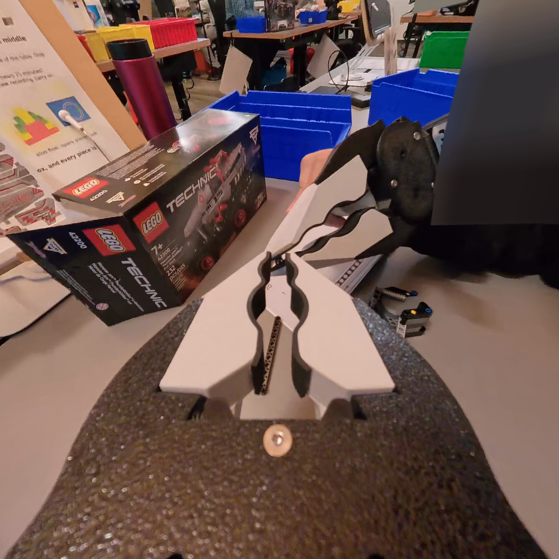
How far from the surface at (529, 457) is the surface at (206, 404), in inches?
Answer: It's about 11.3 in.
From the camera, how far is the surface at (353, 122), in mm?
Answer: The camera is 705 mm from the surface at (353, 122).
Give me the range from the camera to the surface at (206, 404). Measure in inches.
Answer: Estimated at 2.4 in.
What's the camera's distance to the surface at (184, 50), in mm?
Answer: I'd estimate 1532 mm.
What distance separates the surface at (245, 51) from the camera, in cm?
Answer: 266.4 cm or so.
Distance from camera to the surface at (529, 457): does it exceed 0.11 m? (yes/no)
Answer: yes
